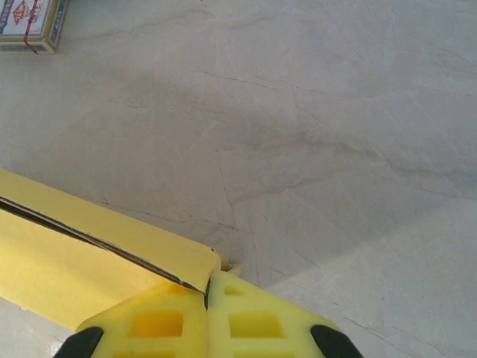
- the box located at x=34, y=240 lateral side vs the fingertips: Left
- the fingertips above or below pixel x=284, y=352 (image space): Above
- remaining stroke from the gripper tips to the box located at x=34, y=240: 1 cm
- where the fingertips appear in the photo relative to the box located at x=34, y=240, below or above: Below
